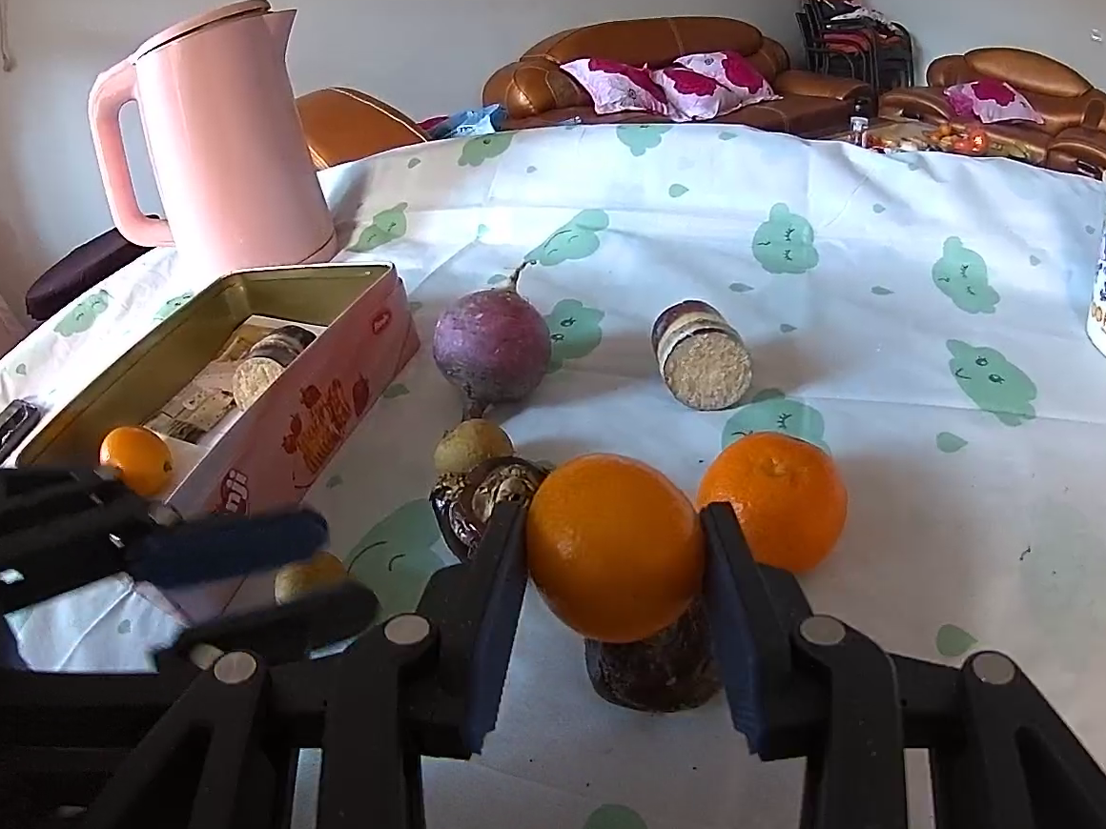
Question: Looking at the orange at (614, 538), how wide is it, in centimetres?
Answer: 3.4 cm

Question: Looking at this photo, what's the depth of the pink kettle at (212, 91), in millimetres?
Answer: 313 mm

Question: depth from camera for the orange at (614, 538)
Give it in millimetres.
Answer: 102 mm

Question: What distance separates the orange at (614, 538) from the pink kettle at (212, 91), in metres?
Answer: 0.422 m

